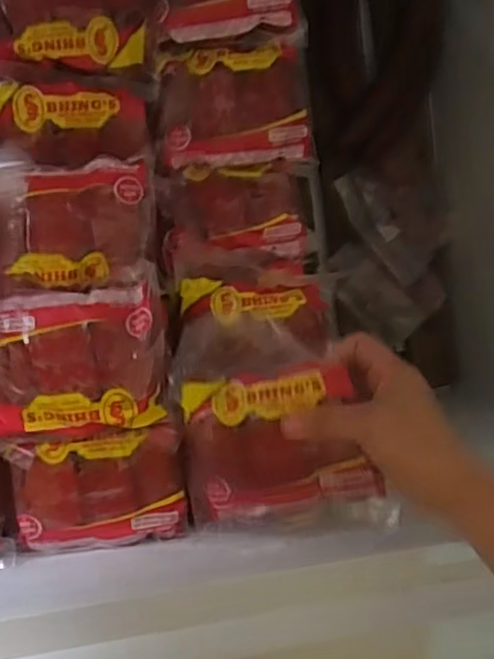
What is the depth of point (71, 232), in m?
0.462
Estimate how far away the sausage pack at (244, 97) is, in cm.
53.7
